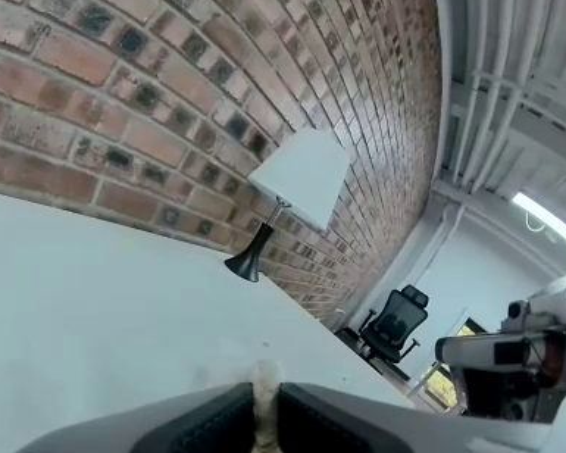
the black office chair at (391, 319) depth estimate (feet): 8
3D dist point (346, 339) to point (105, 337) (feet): 11
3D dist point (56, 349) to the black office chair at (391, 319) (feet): 9
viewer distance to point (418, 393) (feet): 8
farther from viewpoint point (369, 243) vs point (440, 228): point (440, 228)
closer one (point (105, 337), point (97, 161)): point (105, 337)
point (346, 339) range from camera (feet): 9
